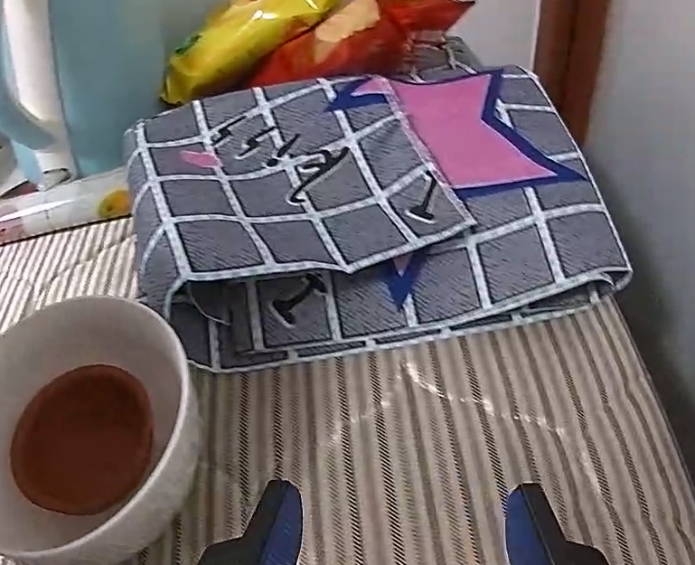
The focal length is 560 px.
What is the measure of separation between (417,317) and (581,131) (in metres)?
0.381

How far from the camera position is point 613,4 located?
431mm

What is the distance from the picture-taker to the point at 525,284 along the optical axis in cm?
27.0

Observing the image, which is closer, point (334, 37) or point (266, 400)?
point (266, 400)

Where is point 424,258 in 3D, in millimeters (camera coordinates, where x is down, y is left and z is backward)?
(-13, -41, -297)

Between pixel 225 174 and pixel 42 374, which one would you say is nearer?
pixel 42 374

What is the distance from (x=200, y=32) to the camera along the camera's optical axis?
40.9cm

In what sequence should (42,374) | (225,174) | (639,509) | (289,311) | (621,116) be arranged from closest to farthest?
(639,509) < (42,374) < (289,311) < (225,174) < (621,116)

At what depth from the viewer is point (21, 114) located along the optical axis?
0.312 metres

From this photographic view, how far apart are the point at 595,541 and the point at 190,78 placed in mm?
412

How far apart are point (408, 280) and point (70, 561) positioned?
210 millimetres

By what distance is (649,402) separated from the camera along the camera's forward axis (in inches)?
9.78

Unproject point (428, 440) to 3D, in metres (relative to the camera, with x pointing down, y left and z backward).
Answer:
(0.071, -0.036, -0.242)

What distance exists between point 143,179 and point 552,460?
0.257 meters

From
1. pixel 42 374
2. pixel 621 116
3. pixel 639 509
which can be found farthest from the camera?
pixel 621 116

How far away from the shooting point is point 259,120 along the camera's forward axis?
12.92 inches

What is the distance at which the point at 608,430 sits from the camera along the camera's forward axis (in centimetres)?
23.8

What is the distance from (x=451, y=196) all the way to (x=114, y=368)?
0.640 ft

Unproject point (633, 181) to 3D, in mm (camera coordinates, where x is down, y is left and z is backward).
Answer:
(-100, -258, -460)

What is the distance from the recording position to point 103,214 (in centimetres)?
36.6

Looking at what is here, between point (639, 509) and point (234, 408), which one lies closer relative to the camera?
point (639, 509)

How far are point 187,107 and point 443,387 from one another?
240 millimetres

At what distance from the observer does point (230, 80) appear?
1.378ft
